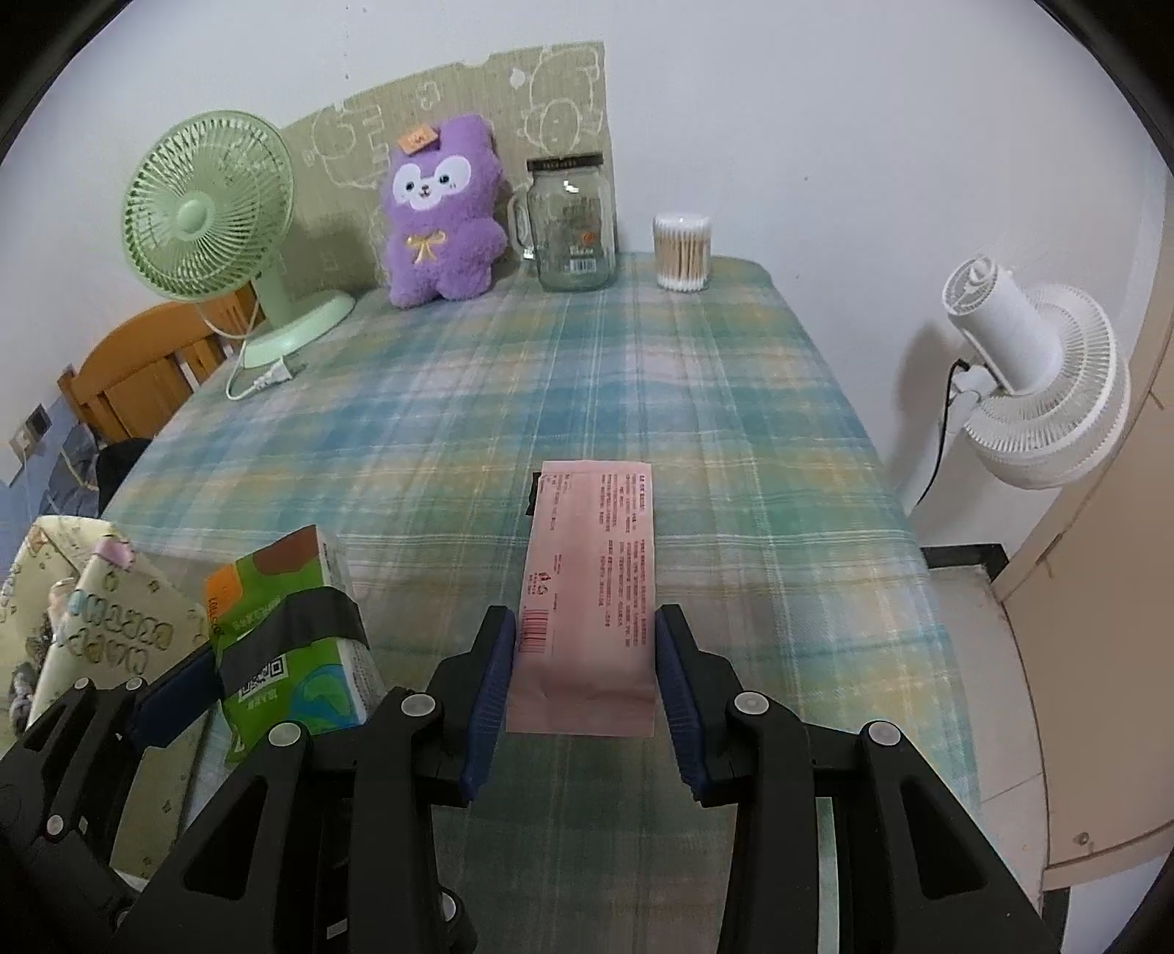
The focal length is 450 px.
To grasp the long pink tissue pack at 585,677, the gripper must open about 3.7 cm.
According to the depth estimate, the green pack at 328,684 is 9.7 cm from the camera.
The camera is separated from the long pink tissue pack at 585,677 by 11.1 cm.
